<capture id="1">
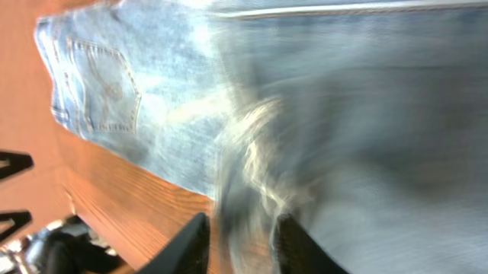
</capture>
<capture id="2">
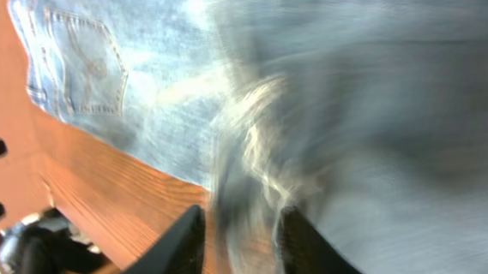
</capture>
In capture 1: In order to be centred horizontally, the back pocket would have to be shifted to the right.
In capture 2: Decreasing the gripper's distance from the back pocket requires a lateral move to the left.
